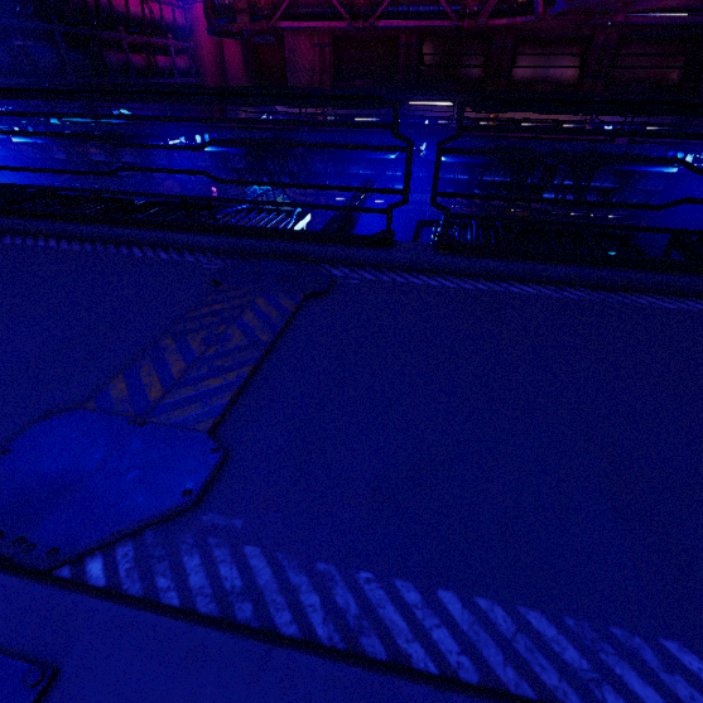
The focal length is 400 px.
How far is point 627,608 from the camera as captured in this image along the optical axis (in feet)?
4.65

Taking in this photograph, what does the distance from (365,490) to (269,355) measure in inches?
49.0

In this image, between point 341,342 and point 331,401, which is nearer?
point 331,401

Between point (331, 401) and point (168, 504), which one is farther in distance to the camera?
point (331, 401)

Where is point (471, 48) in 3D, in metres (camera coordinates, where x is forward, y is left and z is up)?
(22.63, -6.61, 16.68)

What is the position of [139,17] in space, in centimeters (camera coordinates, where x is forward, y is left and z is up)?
(2589, 1338, 2107)

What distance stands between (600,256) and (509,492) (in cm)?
289

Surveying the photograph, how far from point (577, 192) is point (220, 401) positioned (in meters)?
17.5

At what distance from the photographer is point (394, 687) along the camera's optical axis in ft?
3.63

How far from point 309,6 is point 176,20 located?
1486cm

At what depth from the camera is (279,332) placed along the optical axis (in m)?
2.93

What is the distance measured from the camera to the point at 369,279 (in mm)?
3777

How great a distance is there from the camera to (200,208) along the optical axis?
651 cm

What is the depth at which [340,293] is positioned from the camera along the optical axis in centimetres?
352

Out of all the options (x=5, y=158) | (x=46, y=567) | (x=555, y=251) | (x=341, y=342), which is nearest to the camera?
(x=46, y=567)

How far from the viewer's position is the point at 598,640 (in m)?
1.33

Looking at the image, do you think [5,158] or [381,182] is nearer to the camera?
[381,182]

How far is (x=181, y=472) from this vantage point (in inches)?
73.1

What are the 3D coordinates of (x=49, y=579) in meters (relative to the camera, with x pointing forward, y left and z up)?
(1.41, 1.07, -0.81)

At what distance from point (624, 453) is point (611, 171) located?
15.8 meters

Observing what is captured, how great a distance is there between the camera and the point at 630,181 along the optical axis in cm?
1362

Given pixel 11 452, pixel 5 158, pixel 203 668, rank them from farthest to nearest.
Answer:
pixel 5 158 → pixel 11 452 → pixel 203 668

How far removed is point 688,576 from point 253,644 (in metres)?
1.61
